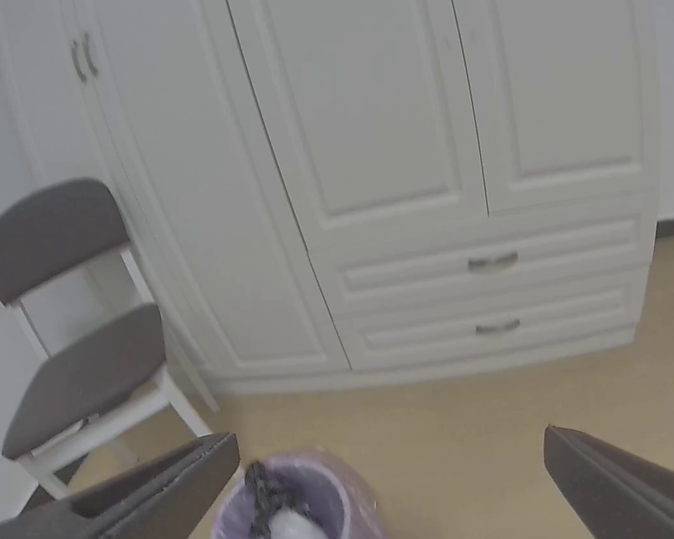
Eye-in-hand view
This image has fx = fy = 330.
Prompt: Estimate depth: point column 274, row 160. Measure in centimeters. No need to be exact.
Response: Around 67 centimeters.

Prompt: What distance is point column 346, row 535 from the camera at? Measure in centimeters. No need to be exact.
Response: Around 37 centimeters.

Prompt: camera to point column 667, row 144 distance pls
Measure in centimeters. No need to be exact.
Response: Around 84 centimeters.

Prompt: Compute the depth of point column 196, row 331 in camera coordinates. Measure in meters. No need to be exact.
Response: Around 0.96 meters.

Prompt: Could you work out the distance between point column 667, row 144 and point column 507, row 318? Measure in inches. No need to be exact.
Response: Around 40 inches.

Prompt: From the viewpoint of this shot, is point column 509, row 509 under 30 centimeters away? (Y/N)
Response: N.

